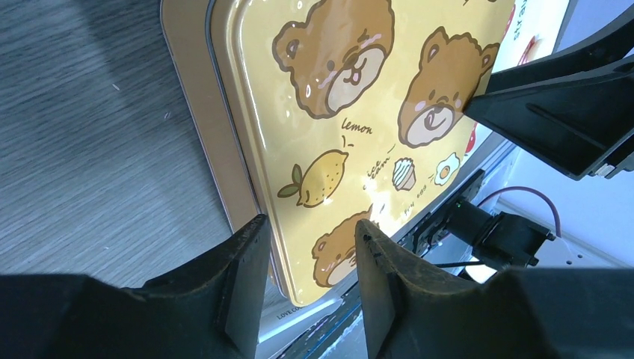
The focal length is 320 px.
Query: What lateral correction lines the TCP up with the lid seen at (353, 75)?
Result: Best guess: 0.018 m right.
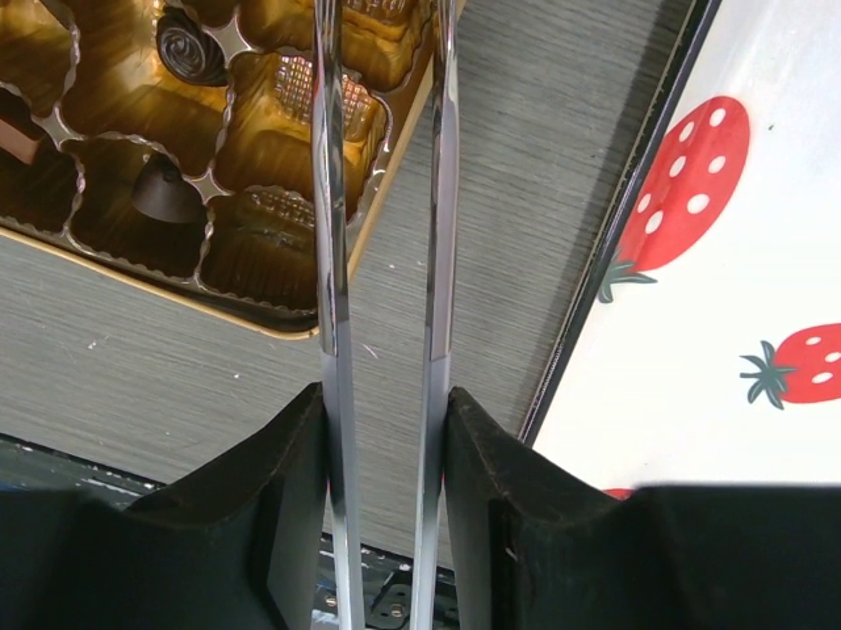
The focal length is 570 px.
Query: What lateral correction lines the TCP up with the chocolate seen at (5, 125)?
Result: Best guess: 0.115 m left.
